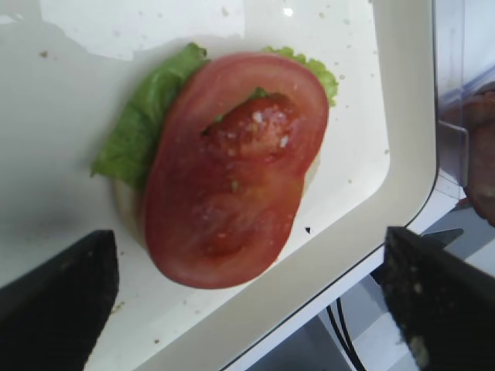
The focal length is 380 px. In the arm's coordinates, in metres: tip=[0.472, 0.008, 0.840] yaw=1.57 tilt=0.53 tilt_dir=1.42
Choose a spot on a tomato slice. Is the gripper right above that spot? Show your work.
Tomato slice: pixel (224, 193)
Where the gripper would land: (218, 220)
Gap right in the image: about 0.003 m
Gap up in the image: about 0.010 m
Image right, in the arm's axes = (cos(yaw), sin(yaw)) = (cos(1.57), sin(1.57)) = (0.001, 1.000)
Image up, in the arm's axes = (-sin(yaw), cos(yaw)) = (-1.000, 0.001)
Move = gap right * image right + gap up * image up = 0.003 * (0.001, 1.000) + 0.010 * (-1.000, 0.001) = (-0.010, 0.003) m
New position = tip + move = (0.472, 0.008) + (-0.010, 0.003) = (0.462, 0.011) m
Distance to move = sqrt((-0.010)^2 + 0.003^2) = 0.010 m
Lined up (within 0.02 m)? 0.010 < 0.02, so yes
